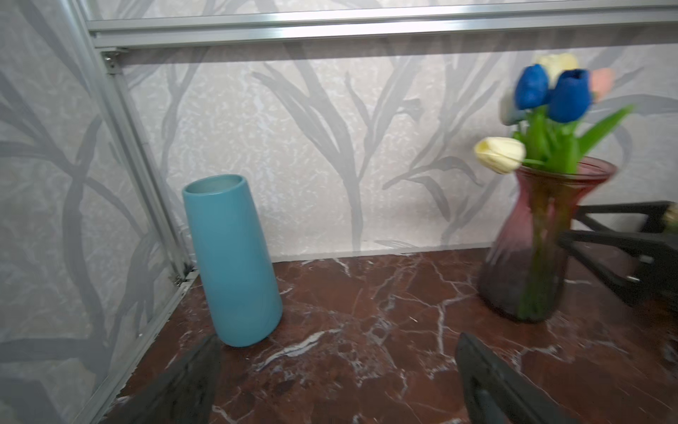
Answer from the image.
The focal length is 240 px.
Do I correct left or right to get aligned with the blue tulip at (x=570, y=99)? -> Right.
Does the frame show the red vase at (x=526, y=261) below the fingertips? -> No.
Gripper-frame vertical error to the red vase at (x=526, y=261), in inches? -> The gripper's vertical error to the red vase at (x=526, y=261), expressed in its own frame, is 4.6 inches down.
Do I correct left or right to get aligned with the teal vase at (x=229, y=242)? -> Left.
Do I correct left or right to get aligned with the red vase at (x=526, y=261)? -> Right.
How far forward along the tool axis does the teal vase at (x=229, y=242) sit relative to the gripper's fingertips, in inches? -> About 6.7 inches, forward only.
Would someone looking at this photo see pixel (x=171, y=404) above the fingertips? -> No.
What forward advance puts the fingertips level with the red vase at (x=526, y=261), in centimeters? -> Roughly 20.0 centimeters ahead of the tips.
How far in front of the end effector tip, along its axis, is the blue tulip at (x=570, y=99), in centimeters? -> About 18.7 centimeters along the axis.
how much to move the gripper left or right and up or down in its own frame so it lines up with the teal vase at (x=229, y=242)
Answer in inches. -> Move the gripper 5.0 inches to the left and 2.7 inches down.
